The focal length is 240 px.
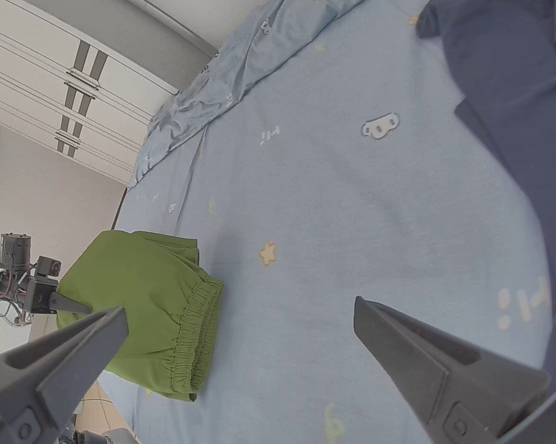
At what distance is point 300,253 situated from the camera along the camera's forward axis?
32.9cm

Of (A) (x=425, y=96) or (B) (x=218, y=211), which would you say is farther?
(B) (x=218, y=211)

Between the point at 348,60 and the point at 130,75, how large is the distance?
1.333 metres

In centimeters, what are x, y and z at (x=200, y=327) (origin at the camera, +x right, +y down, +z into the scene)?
(-11.1, 16.1, 34.5)

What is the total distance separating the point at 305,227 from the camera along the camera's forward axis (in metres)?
0.340

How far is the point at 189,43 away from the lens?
1358mm

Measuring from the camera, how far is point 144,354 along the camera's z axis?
308 millimetres

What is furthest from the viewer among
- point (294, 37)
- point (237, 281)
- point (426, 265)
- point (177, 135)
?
point (177, 135)

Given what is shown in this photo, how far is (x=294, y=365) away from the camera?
27.4 centimetres

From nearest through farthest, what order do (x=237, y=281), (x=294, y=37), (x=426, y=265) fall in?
(x=426, y=265) < (x=237, y=281) < (x=294, y=37)

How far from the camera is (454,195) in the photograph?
22.2 centimetres

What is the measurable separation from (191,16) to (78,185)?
2.059 metres

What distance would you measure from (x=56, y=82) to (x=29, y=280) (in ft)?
5.394

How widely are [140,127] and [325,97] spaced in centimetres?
161.9

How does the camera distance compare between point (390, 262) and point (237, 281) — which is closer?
point (390, 262)

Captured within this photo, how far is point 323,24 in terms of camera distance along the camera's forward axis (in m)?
0.457

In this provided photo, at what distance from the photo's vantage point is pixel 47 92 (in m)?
1.096

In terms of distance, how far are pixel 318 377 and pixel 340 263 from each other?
128 mm

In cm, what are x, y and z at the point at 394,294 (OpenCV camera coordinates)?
(11.5, 7.2, 23.4)

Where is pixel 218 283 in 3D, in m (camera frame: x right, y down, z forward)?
(-0.093, 0.101, 0.386)

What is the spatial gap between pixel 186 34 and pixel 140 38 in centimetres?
36.3

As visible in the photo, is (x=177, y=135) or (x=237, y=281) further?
(x=177, y=135)

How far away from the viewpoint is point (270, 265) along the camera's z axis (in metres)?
0.357
